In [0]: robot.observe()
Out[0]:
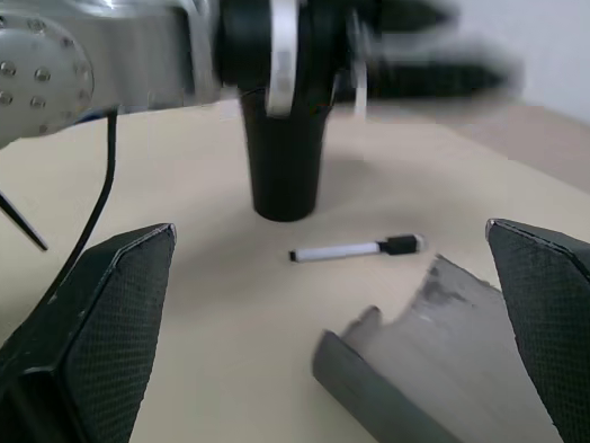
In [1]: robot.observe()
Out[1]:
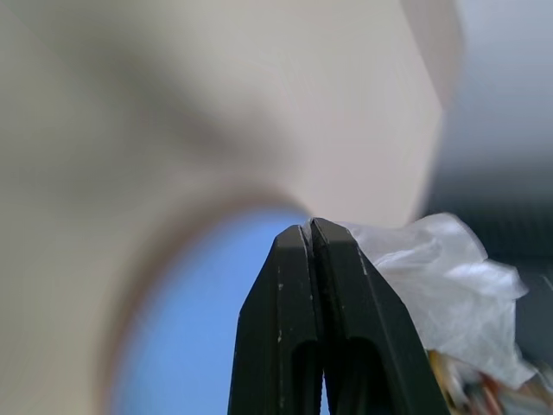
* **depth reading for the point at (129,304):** 164 mm
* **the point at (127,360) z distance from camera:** 160 mm
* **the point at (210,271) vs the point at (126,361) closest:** the point at (126,361)
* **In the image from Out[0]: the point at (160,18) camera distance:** 193 mm
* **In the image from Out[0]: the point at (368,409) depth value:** 219 mm
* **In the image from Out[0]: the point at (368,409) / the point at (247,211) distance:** 216 mm
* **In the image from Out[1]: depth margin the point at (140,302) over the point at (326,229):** 83 mm
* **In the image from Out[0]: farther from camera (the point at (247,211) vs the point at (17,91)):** the point at (247,211)
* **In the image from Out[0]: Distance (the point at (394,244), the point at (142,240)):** 279 mm
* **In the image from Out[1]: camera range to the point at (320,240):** 79 mm
